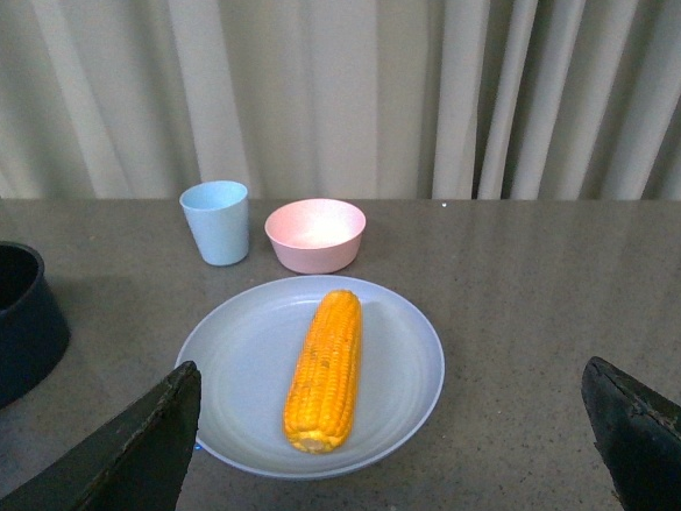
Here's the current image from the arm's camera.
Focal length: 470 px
<question>Which of these is closer to the viewer: the spot at pixel [489, 310] or the spot at pixel [311, 410]?</question>
<answer>the spot at pixel [311, 410]</answer>
<question>What's the as-the-crow-flies distance from the spot at pixel [367, 276] to the spot at pixel [476, 58]? A rough figure will do.</question>
<answer>307mm</answer>
<question>What's the depth to the spot at pixel [363, 190]? A rough figure will do.</question>
<answer>708mm</answer>
